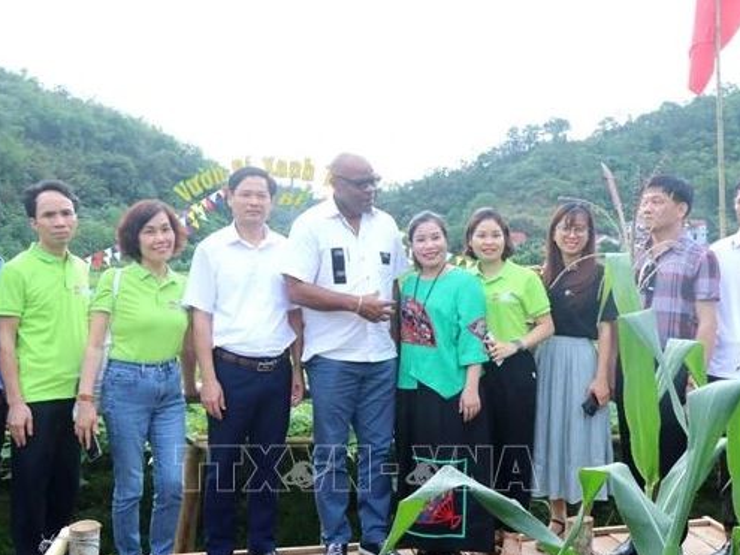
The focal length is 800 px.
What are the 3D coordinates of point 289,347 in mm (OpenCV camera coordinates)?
(-263, 229, 2594)

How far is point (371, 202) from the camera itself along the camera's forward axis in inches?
102

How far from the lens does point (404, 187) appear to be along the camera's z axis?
16261 millimetres

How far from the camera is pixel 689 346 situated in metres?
1.00

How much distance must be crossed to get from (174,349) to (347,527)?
0.80 m

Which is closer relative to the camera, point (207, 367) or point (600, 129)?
point (207, 367)

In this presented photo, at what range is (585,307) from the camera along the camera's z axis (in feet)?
8.85

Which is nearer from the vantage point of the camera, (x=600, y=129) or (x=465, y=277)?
(x=465, y=277)

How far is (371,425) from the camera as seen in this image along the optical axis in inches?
102

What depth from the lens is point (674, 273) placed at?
2598 mm

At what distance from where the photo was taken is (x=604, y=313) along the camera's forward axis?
2.68 meters

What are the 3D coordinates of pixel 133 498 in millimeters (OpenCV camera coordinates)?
(-722, 676, 2431)

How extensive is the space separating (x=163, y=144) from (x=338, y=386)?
2390 centimetres

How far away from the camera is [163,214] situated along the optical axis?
8.15 feet

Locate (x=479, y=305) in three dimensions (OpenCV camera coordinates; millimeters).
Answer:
(346, 90, 2536)

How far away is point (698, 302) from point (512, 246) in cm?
62

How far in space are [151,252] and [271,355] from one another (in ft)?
1.60

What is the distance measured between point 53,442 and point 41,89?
99.2ft

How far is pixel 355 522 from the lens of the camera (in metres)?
3.17

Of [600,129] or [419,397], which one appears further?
[600,129]

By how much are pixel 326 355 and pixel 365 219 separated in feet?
1.52
